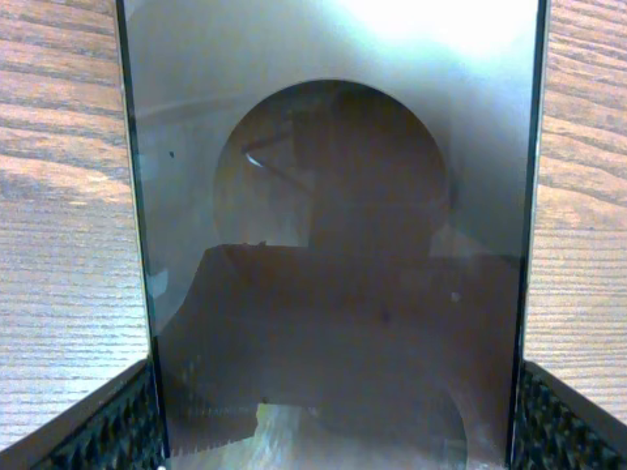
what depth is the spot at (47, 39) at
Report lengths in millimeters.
173 millimeters

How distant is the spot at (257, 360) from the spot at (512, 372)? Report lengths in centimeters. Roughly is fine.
5 centimeters

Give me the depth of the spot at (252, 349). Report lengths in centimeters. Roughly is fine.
9 centimeters

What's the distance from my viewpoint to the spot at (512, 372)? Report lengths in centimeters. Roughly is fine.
8 centimeters

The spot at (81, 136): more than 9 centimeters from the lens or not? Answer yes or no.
yes

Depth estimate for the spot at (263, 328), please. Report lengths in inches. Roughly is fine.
3 inches

